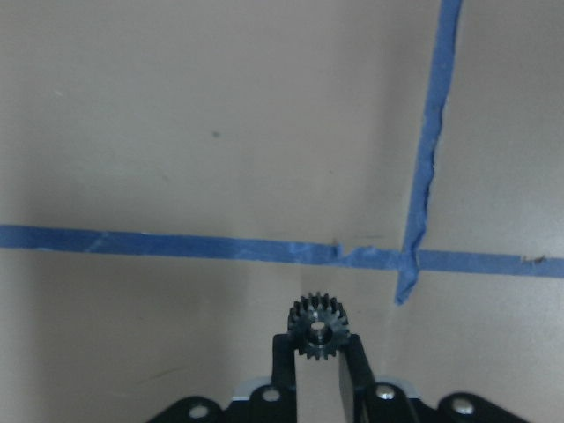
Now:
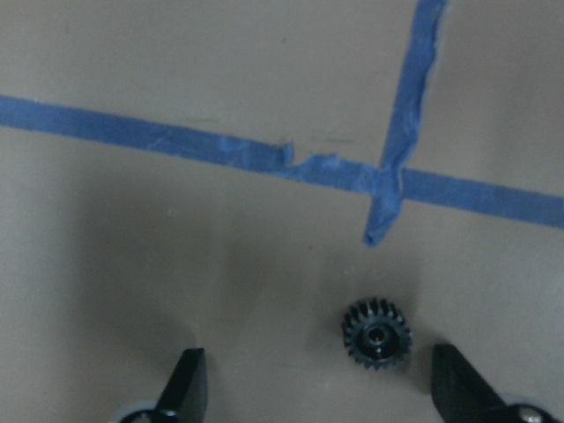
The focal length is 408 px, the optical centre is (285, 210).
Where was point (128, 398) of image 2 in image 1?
out of view
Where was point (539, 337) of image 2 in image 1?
out of view
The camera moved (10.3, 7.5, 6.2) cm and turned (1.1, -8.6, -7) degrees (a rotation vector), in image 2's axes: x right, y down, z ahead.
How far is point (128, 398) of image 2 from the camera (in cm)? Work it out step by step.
Match in image 1: out of view, so can't triangulate
Depth by eye ~ 15.3 cm
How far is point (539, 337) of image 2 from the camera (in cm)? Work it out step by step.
Match in image 1: out of view, so can't triangulate
Depth by eye ~ 13.8 cm
